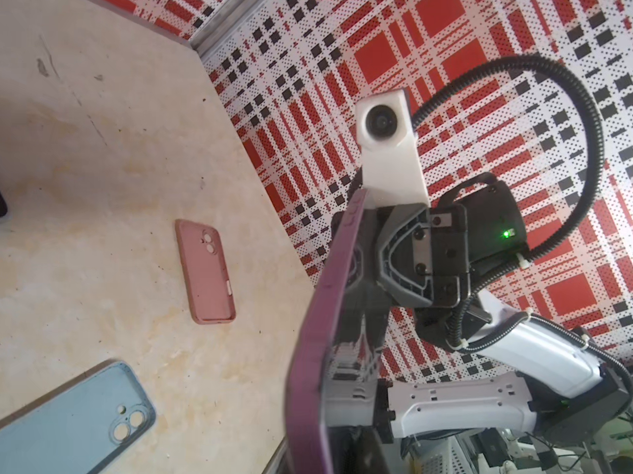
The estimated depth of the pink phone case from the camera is 51.2cm.
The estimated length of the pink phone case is 15.2cm.
